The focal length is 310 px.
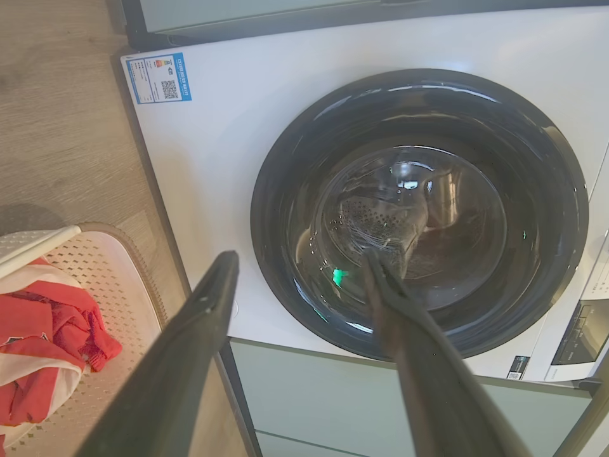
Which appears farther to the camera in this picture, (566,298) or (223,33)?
(566,298)

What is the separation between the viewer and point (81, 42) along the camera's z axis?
44.8cm

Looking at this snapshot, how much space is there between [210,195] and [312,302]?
0.264 m

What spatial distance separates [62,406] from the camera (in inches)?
16.75

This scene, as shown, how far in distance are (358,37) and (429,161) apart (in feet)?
0.619

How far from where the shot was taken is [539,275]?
0.433 metres

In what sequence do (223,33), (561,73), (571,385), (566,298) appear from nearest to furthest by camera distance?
(561,73), (223,33), (566,298), (571,385)

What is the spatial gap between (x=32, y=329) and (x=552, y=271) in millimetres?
662

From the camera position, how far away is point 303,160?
444 mm

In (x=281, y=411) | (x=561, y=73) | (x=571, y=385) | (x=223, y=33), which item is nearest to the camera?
(x=561, y=73)

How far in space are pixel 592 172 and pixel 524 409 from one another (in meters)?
0.511

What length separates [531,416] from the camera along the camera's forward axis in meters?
0.627

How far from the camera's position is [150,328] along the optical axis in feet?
1.430

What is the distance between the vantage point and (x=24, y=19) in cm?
37.3

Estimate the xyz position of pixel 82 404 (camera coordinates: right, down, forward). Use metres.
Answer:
(-0.309, 0.246, 0.430)

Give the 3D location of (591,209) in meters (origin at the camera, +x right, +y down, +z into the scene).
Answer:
(0.389, -0.026, 0.402)

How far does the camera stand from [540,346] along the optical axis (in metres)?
0.526

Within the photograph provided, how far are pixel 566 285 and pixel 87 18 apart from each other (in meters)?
0.809

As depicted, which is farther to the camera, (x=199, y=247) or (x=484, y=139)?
(x=199, y=247)

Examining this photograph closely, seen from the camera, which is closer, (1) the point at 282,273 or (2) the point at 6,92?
(2) the point at 6,92

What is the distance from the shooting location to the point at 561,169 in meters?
0.357

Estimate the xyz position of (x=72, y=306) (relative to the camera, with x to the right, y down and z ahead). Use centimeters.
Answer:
(-30.4, 10.2, 40.6)

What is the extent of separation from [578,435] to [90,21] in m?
1.216
